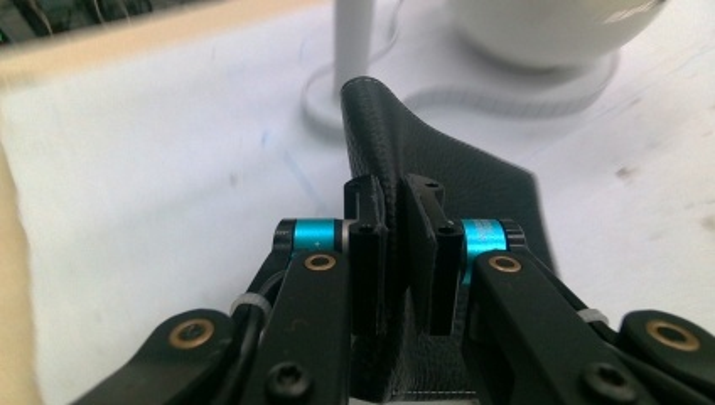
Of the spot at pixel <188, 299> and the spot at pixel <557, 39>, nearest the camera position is the spot at pixel <188, 299>.
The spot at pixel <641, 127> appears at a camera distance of 248 millimeters.
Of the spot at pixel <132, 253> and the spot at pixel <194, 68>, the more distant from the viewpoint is the spot at pixel <194, 68>.
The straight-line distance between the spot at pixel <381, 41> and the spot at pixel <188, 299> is 209 millimeters.
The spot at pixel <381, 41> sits 262 millimeters from the camera.
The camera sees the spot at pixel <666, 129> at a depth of 248 millimeters.
